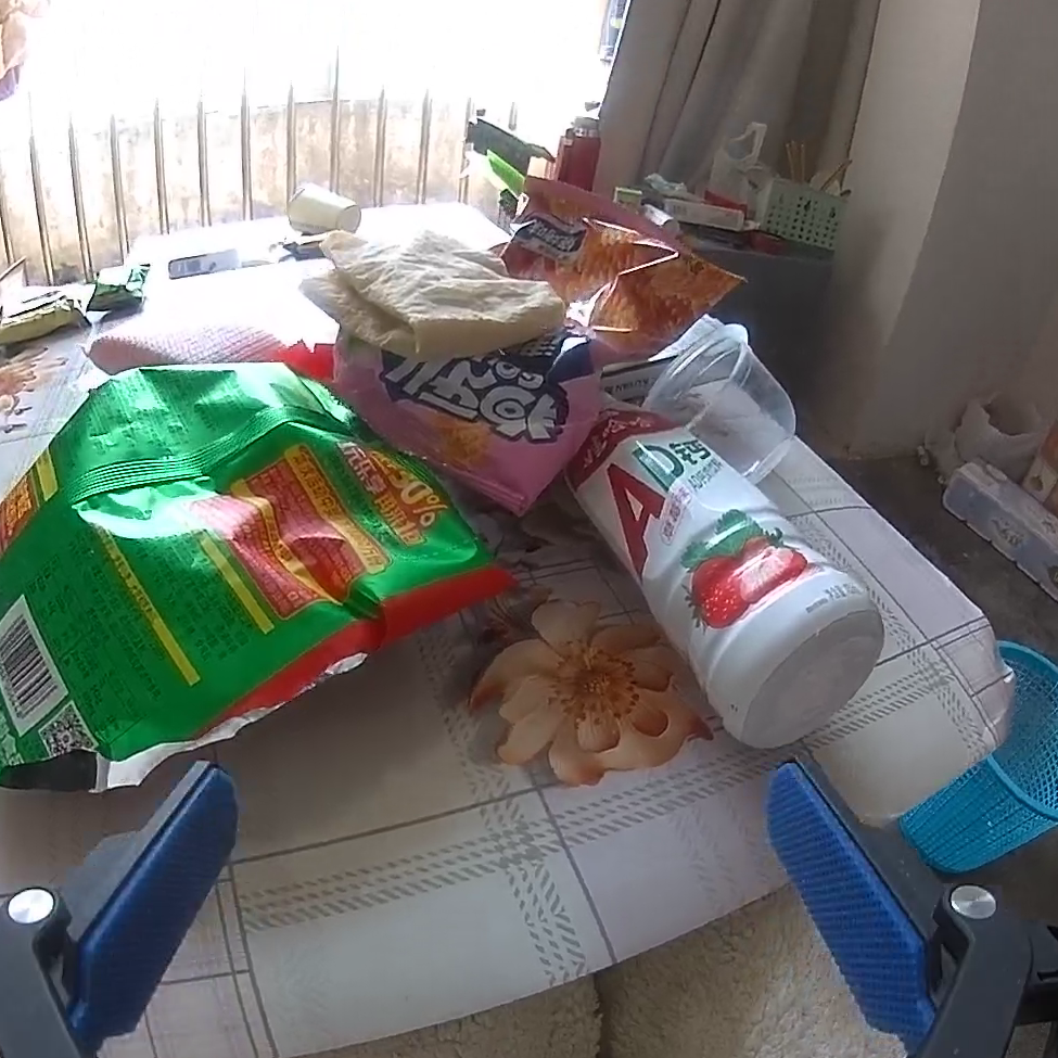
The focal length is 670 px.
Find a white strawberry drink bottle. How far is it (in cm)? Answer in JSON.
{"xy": [729, 565], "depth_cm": 20.9}
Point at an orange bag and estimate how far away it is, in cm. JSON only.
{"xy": [632, 272], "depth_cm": 29.3}
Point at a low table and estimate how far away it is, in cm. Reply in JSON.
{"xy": [392, 870], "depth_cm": 18.6}
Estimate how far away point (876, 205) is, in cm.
107.6
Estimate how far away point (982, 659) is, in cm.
27.3
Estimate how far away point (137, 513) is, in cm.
18.9
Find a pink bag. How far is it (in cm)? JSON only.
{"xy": [489, 415], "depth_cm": 26.0}
